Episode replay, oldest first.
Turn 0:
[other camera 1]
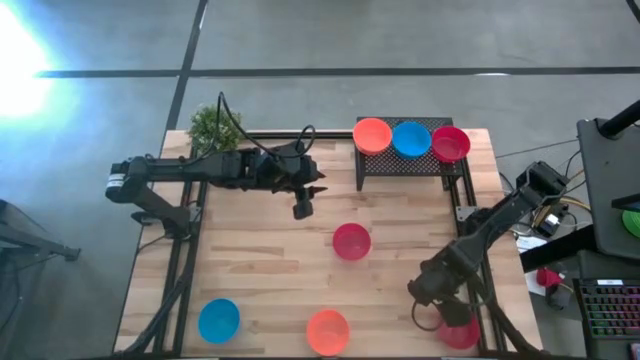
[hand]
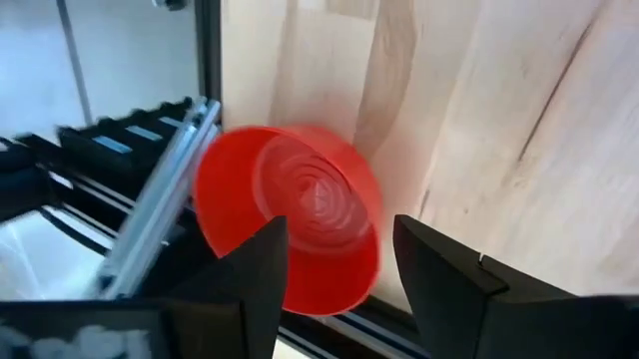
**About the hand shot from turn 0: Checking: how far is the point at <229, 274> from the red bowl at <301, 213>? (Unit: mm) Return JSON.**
{"result_mm": 162}

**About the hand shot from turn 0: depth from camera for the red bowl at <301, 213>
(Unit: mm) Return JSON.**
{"result_mm": 227}

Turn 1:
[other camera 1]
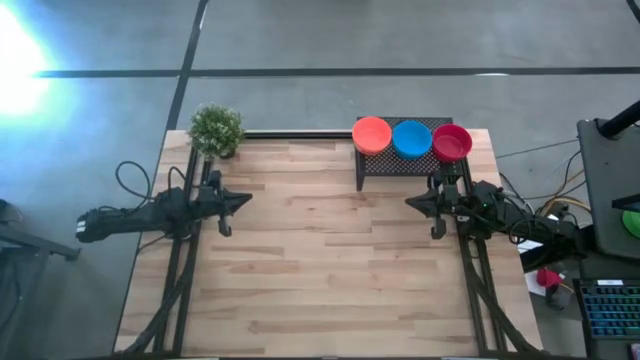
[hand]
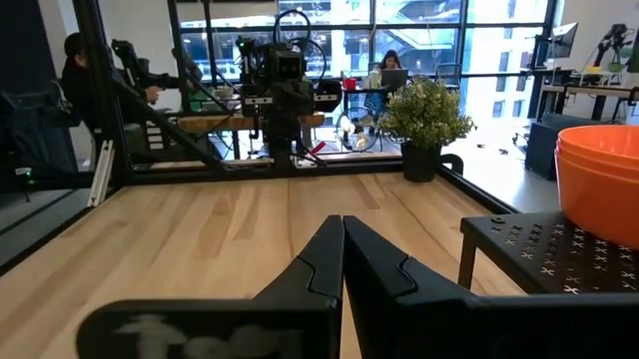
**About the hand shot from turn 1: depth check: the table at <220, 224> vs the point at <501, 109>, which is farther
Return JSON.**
{"result": "point at <501, 109>"}

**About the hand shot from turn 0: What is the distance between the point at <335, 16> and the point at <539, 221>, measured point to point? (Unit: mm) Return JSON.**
{"result_mm": 143}

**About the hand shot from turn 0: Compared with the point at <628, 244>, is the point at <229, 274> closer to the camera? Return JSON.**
{"result": true}

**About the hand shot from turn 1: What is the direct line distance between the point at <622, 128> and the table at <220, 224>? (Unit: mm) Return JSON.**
{"result_mm": 506}

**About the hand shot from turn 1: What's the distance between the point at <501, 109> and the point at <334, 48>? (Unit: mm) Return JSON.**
{"result_mm": 2574}

